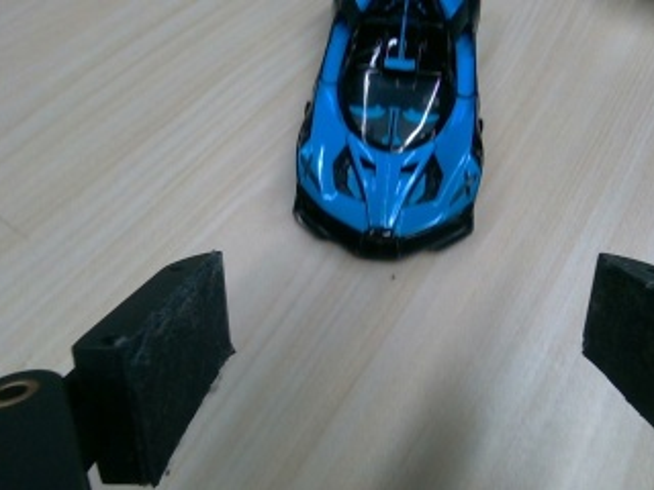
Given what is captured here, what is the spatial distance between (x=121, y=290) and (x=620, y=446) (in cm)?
17.3

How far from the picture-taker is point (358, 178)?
157 mm

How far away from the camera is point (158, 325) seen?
0.233 ft

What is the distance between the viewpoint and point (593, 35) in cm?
21.4

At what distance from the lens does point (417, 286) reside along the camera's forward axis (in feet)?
0.52

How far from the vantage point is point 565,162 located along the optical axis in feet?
0.58

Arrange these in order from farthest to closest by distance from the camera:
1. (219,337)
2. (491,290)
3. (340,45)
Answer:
(340,45) > (491,290) > (219,337)

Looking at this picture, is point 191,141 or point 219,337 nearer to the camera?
point 219,337

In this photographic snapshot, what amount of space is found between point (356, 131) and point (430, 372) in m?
0.09

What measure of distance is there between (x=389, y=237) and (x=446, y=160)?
3.5 cm

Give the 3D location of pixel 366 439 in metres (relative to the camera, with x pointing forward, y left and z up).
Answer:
(0.135, -0.012, -0.060)

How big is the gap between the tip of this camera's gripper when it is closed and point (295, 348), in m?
0.06

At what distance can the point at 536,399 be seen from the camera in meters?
0.14

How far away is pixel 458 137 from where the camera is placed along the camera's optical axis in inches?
6.15

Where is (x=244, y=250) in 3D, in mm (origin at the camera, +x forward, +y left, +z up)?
(169, 30, -2)

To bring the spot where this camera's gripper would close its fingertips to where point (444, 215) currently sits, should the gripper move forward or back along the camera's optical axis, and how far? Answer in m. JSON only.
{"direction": "forward", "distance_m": 0.040}

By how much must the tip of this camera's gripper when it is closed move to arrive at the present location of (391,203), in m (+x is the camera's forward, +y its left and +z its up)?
(0.041, -0.002, 0.022)

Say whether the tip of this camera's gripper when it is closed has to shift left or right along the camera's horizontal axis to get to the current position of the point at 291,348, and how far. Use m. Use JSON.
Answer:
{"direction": "left", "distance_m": 0.032}

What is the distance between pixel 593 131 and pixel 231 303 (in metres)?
0.17

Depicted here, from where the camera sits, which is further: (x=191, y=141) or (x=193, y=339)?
(x=191, y=141)

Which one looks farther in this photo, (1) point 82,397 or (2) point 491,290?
(2) point 491,290

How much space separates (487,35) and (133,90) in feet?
0.57

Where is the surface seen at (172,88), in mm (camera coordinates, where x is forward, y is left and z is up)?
(211, 70, 72)

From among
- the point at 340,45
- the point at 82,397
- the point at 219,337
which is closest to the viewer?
the point at 82,397

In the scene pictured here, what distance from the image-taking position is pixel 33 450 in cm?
5.3

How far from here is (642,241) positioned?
0.521ft

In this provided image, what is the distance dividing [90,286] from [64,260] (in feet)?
0.05
